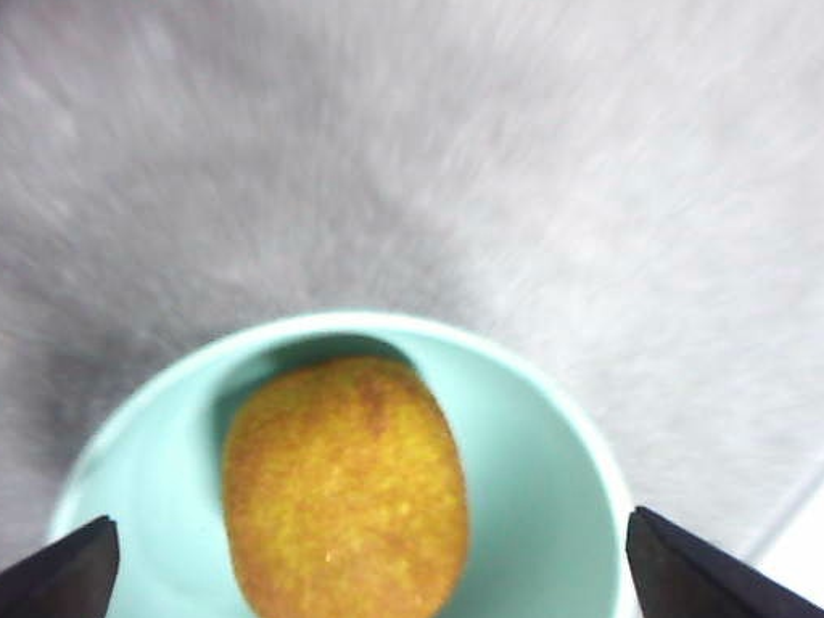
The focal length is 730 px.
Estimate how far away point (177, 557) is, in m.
0.188
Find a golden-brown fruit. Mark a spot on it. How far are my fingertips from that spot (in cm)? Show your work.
Where the fingertips would meet: at (382, 532), depth ≈ 12.3 cm
Golden-brown fruit: at (345, 506), depth ≈ 15.6 cm
Forward = object depth - fingertip depth = 15.6 - 12.3 = 3.3 cm
Right of the fingertips ≈ -0.8 cm
Down from the fingertips ≈ 0.2 cm
Distance = sqrt(forward^2 + right^2 + down^2) = sqrt(3.3^2 + (-0.8)^2 + 0.2^2) = 3.4 cm
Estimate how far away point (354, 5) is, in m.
0.168
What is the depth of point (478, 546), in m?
0.196
